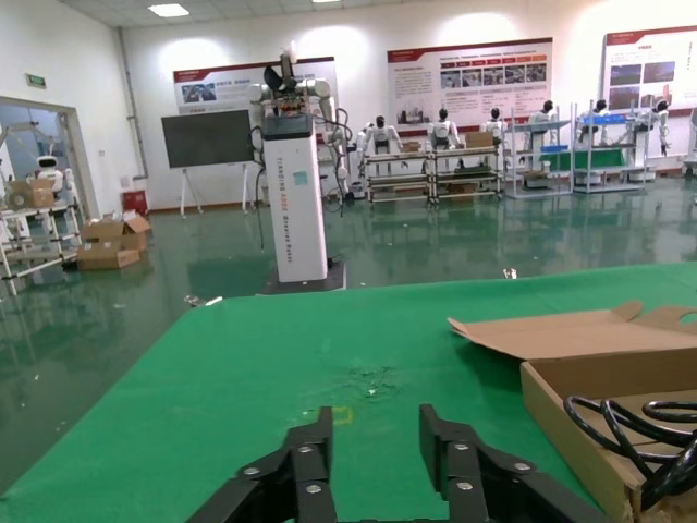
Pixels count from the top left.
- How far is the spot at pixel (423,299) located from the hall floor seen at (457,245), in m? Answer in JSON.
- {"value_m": 3.235}
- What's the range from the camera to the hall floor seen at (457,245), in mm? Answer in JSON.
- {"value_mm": 3919}
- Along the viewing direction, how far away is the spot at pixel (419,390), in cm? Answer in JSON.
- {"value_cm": 53.3}
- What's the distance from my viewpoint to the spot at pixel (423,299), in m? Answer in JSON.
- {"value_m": 0.813}
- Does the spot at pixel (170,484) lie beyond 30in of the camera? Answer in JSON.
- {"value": false}
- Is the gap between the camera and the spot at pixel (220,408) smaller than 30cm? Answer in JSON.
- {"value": false}
